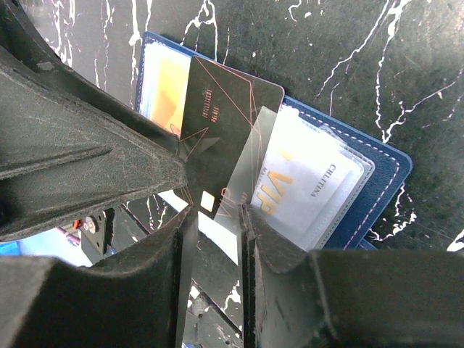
Q: After a pan to centre the card holder @ x=380, y=181 that goes twice as far as needed, on which side of centre does the card holder @ x=380, y=181 end up, right or left?
A: left
Q: A person stands in front of the camera, facing it. Which of their hands, right or left, is nearer to the card holder @ x=380, y=181?
A: left
